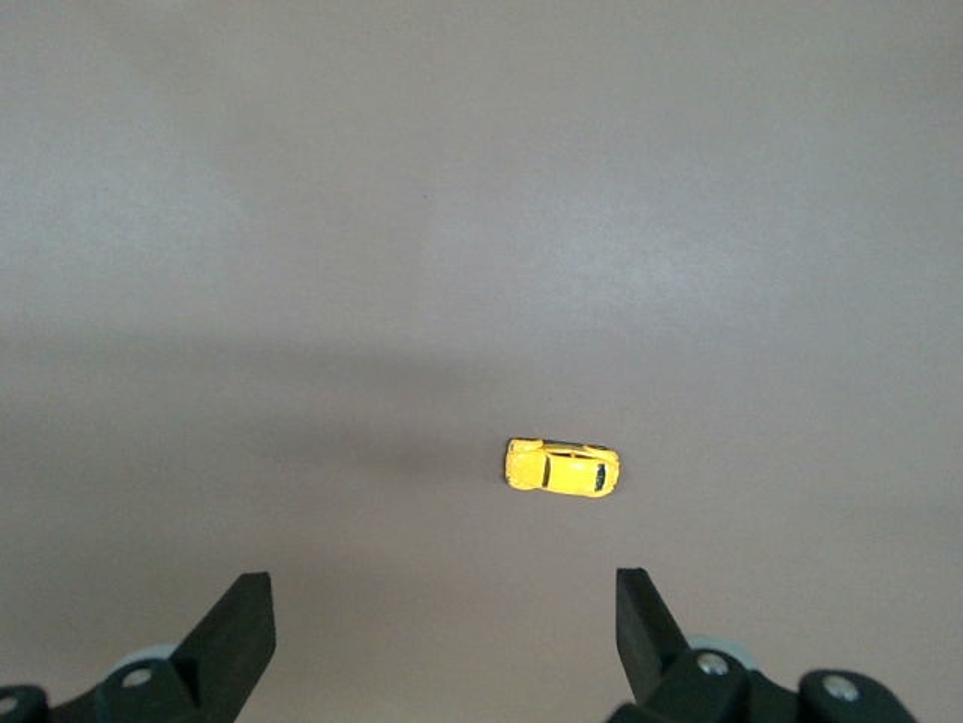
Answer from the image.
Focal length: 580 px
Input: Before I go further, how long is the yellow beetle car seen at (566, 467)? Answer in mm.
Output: 106 mm
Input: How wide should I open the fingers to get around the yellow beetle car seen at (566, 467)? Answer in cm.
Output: 4.6 cm
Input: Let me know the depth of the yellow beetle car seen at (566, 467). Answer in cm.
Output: 54.0 cm
